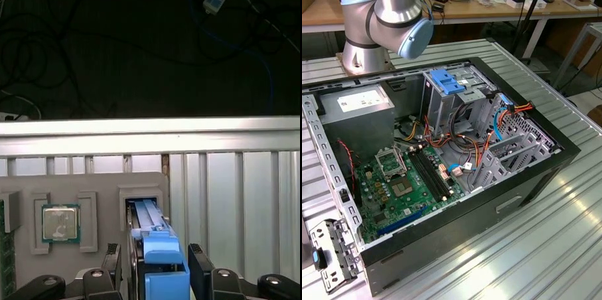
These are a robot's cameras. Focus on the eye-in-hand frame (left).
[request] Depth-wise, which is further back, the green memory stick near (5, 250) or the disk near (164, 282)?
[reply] the green memory stick
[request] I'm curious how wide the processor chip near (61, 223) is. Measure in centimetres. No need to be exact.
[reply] 3cm
